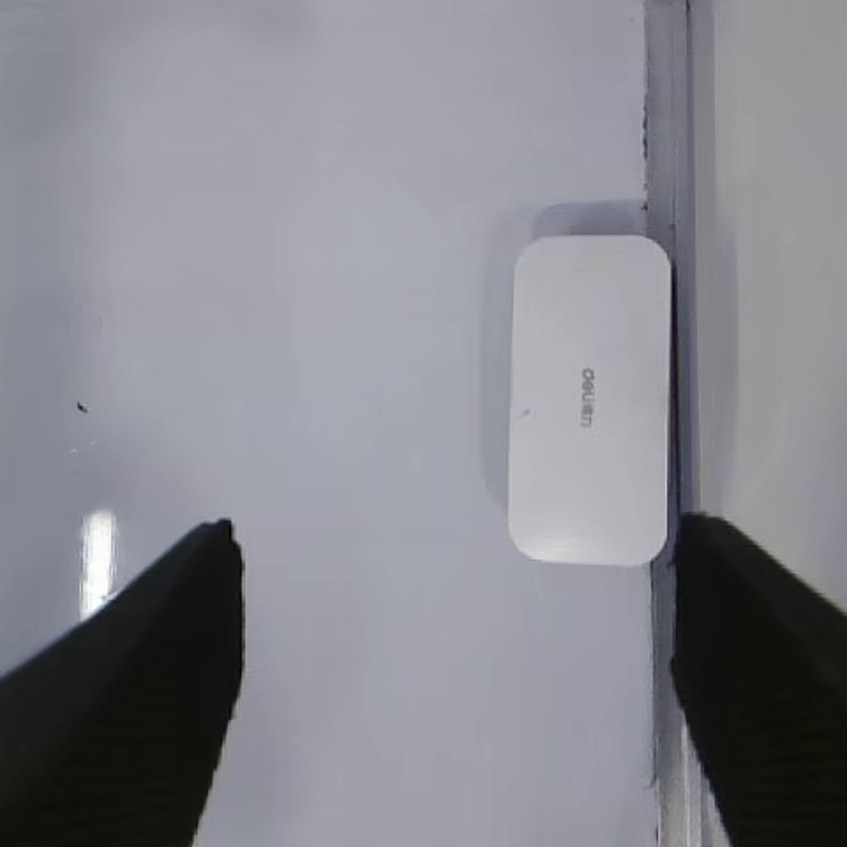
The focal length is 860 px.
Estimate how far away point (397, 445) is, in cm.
38.4
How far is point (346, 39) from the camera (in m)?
0.401
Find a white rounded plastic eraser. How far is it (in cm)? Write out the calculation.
Pixel: (592, 299)
Edges: (587, 563), (592, 236)
Size in the image = √((592 - 587)² + (563 - 236)²) = 327 px
Physical size ≈ 12.9 cm
Distance from the camera = focal length × physical size / size in the image = 860 × 12.9 / 327 = 33.9 cm
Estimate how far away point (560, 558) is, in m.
0.341
